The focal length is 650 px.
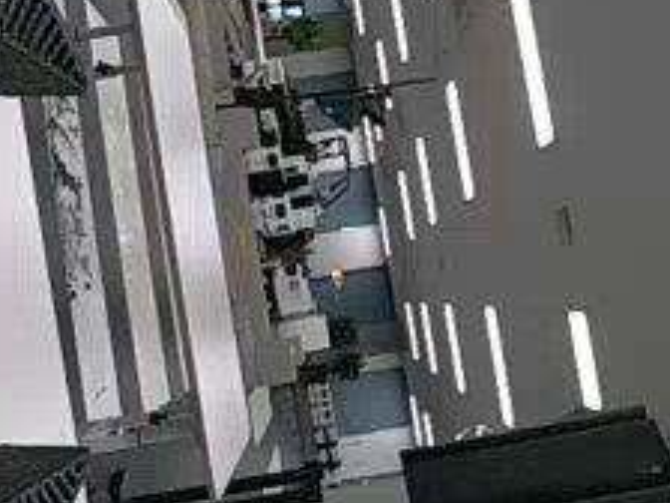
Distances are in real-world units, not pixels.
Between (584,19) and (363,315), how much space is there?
8.353 m

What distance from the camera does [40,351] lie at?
63.2 cm

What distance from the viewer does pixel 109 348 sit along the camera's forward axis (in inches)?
115.86

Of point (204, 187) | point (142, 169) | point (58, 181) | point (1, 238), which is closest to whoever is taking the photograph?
point (1, 238)

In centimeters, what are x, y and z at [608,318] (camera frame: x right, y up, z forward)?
(166.3, -41.1, 397.5)

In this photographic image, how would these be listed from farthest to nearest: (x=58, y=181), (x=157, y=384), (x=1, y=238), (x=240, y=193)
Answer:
(x=240, y=193) → (x=157, y=384) → (x=58, y=181) → (x=1, y=238)

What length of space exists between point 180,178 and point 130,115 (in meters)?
2.740

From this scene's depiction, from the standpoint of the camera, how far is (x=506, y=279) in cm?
606.5

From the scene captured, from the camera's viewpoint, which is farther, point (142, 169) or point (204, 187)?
point (142, 169)

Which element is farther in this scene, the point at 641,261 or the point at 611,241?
the point at 611,241

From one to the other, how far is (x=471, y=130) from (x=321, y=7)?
202.90 inches

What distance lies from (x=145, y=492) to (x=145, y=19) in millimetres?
2420

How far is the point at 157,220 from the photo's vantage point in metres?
4.208

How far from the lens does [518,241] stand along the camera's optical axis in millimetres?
5540

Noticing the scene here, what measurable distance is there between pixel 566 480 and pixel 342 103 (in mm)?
5833

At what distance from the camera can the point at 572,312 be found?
14.558ft

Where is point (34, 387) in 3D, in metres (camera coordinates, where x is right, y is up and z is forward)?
(-0.286, -0.130, 0.607)

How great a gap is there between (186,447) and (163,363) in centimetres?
56.1

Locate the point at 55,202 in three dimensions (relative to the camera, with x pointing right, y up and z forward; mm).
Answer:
(-1134, 200, 2606)

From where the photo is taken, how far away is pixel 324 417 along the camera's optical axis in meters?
12.481

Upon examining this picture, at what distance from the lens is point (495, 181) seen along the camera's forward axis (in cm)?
595.7

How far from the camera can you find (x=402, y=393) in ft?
40.586

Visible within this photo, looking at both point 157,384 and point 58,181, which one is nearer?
point 58,181
